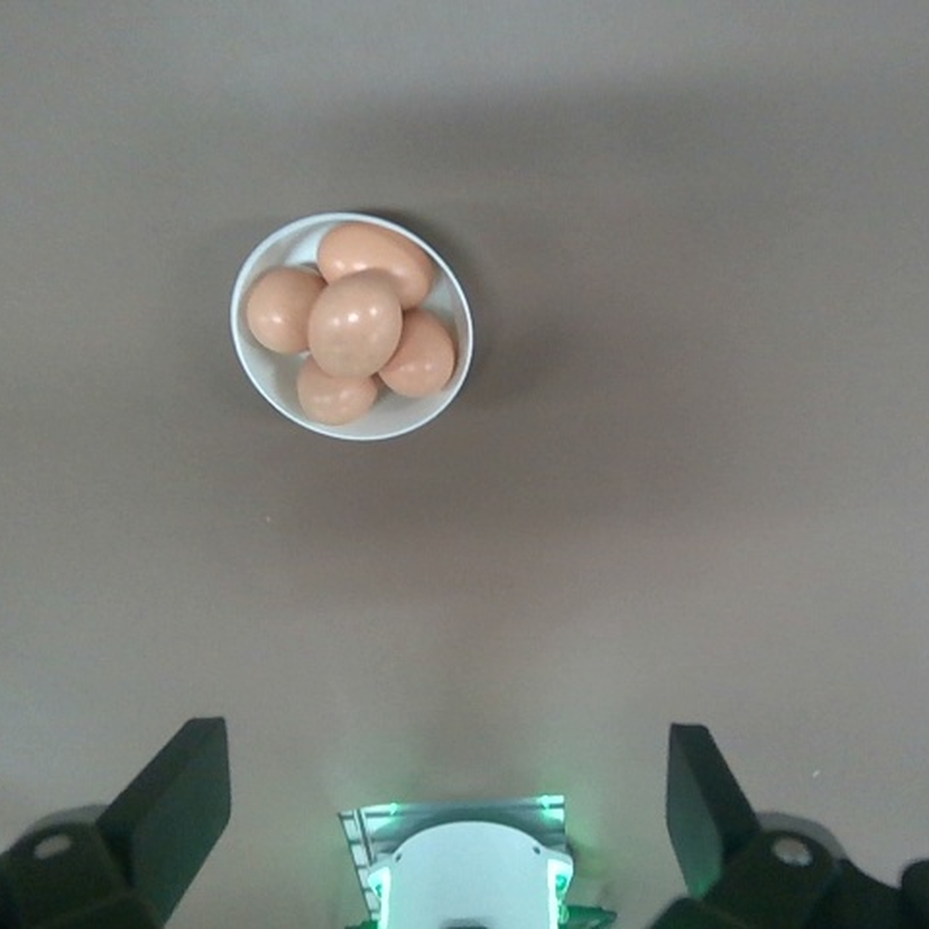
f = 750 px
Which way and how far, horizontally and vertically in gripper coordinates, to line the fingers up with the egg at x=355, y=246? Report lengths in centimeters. Left 5.7 cm, then up 14.1 cm.
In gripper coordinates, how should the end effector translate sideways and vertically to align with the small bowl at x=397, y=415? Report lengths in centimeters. Left 4.4 cm, then up 6.0 cm.
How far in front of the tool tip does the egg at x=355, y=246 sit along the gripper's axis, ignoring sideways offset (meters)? ~0.206 m.
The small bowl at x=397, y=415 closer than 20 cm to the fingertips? No.
